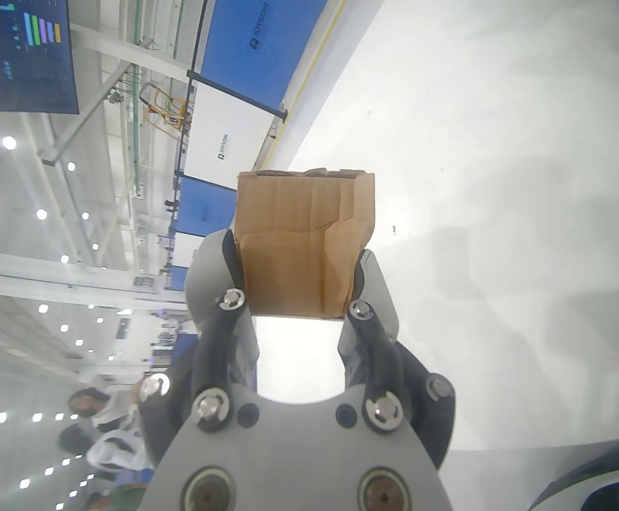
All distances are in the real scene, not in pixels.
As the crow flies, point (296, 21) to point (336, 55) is 0.76 metres.
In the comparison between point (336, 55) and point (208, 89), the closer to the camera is point (336, 55).
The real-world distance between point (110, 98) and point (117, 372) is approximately 6.01 metres.
